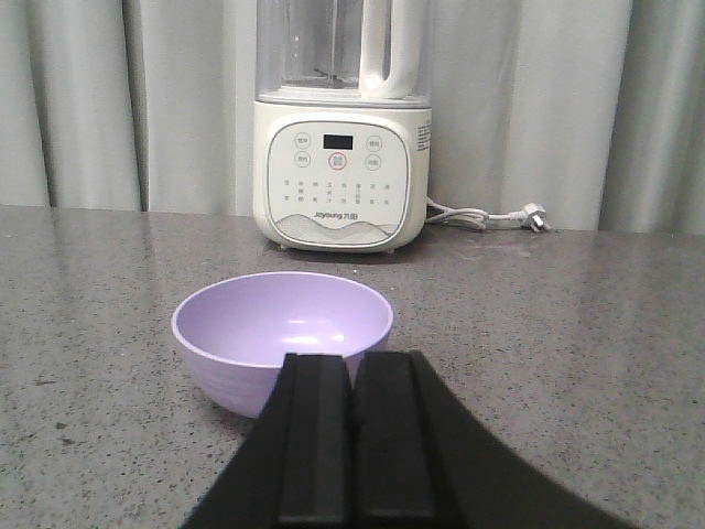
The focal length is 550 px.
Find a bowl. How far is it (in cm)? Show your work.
Location: (236, 327)
Edges: (188, 369), (378, 292)
Size in the image = √((378 − 188)² + (369 − 292)²) = 205 px
Actual size ≈ 13.1 cm
Distance = focal length × actual size / size in the image = 550 × 13.1 / 205 = 35.1 cm
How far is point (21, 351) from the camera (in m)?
0.403
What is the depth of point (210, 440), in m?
0.314
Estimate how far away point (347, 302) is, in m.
0.383
